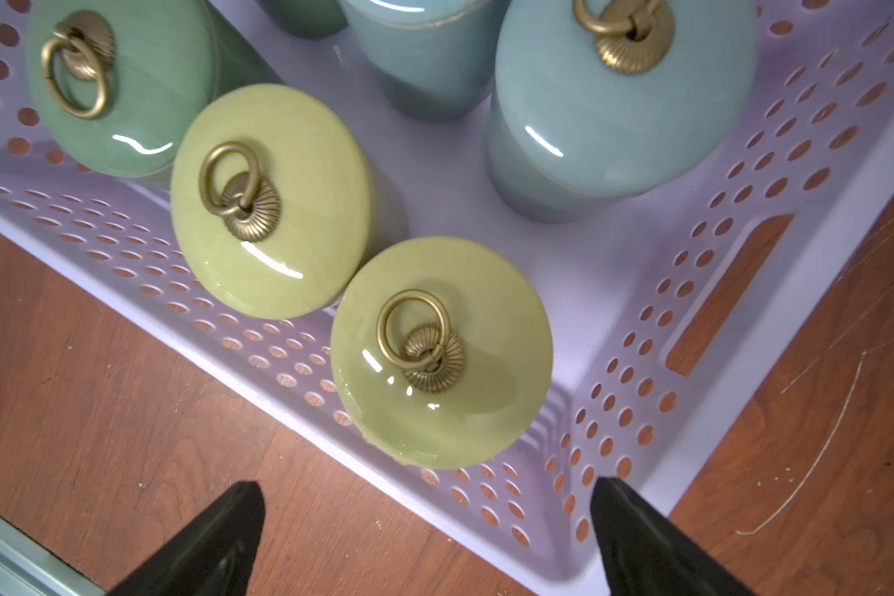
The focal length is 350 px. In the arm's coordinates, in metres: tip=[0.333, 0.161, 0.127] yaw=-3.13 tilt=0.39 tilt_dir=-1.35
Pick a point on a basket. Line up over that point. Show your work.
Basket: at (818, 153)
Going straight down, the gripper lands at: (437, 454)
Gap right in the image ≈ 0.139 m
Gap up in the image ≈ 0.100 m
Image right, in the arm's axes = (cos(yaw), sin(yaw)) = (cos(-3.13), sin(-3.13)) = (-1.000, -0.012)
Image up, in the arm's axes = (-sin(yaw), cos(yaw)) = (0.012, -1.000)
Move = gap right · image right + gap up · image up = 0.139 · (-1.000, -0.012) + 0.100 · (0.012, -1.000) = (-0.138, -0.102) m
Target = tip + move = (0.333, 0.161) + (-0.138, -0.102) = (0.195, 0.059) m
Length of the move = √((-0.138)² + (-0.102)²) = 0.172 m
Lined up to begin with (within 0.02 m)? 0.172 ≥ 0.02, so no
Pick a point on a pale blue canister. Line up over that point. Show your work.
Pale blue canister: at (616, 108)
Going straight down, the gripper lands at: (437, 454)
Gap right in the image ≈ 0.053 m
Gap up in the image ≈ 0.105 m
Image right, in the arm's axes = (cos(yaw), sin(yaw)) = (cos(-3.13), sin(-3.13)) = (-1.000, -0.012)
Image up, in the arm's axes = (-sin(yaw), cos(yaw)) = (0.012, -1.000)
Move = gap right · image right + gap up · image up = 0.053 · (-1.000, -0.012) + 0.105 · (0.012, -1.000) = (-0.052, -0.106) m
Target = tip + move = (0.333, 0.161) + (-0.052, -0.106) = (0.281, 0.055) m
Length of the move = √((-0.052)² + (-0.106)²) = 0.118 m
Lined up to begin with (within 0.02 m)? 0.118 ≥ 0.02, so no
